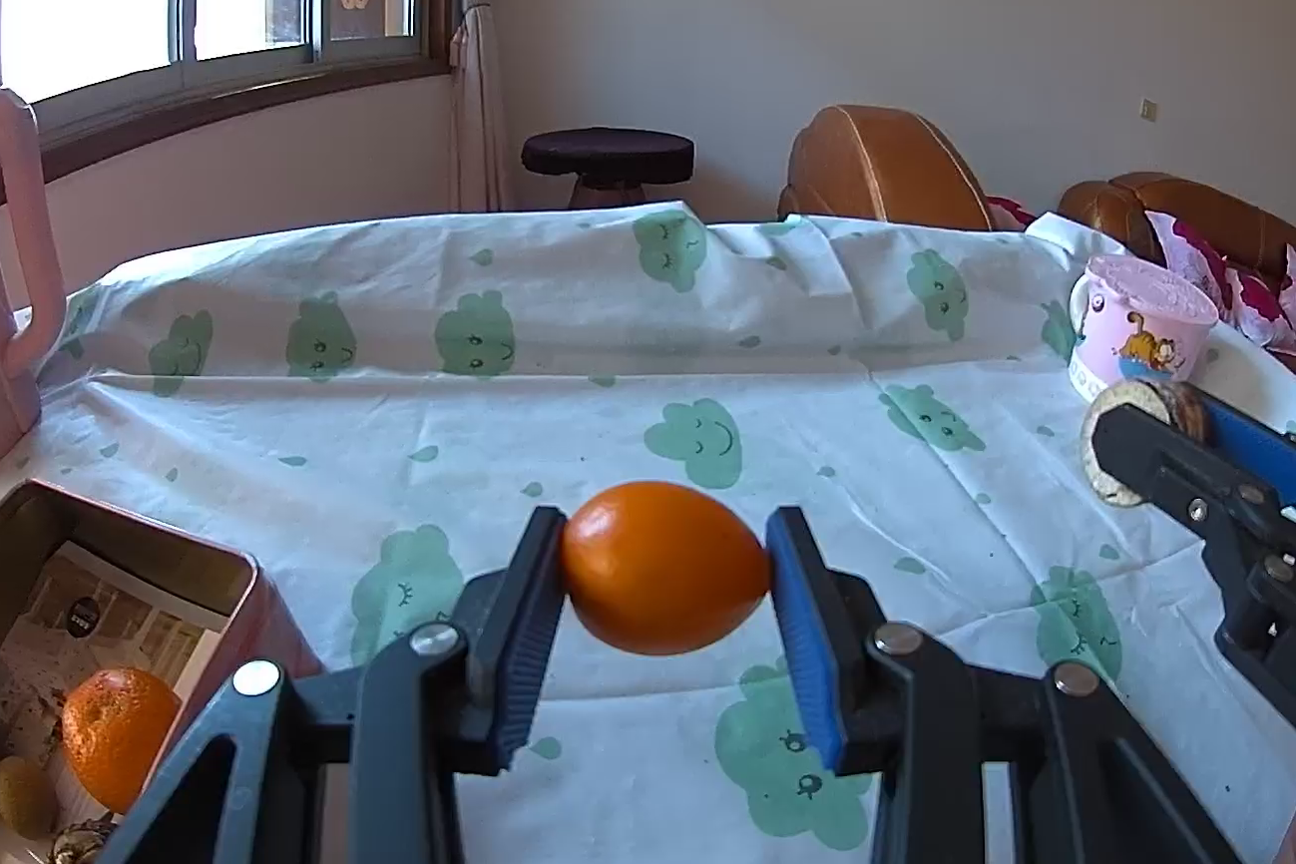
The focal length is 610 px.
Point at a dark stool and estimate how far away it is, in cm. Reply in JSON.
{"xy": [614, 162], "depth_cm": 186.4}
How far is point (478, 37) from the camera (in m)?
1.903
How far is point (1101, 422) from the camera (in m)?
0.123
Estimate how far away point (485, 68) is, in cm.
197.8
